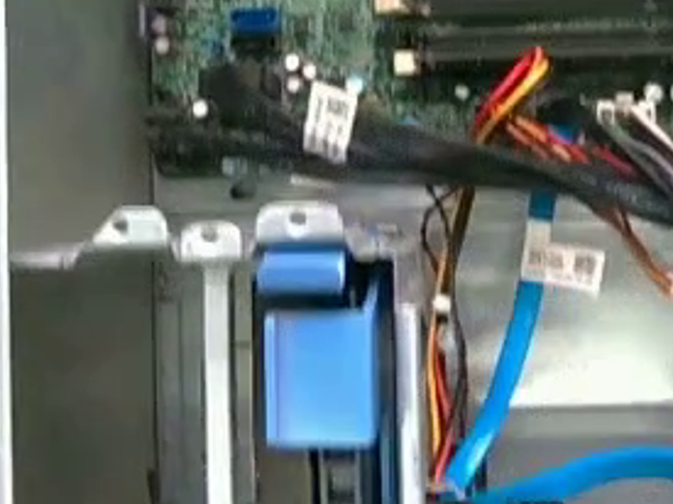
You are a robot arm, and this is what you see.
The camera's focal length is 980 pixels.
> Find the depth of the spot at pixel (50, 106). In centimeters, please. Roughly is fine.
25 cm
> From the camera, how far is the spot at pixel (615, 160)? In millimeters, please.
270 mm
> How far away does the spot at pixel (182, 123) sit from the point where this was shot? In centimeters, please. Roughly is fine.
31 cm
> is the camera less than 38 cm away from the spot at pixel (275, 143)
yes
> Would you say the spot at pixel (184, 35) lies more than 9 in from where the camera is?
yes
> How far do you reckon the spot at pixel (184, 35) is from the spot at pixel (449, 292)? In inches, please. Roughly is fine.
5 in
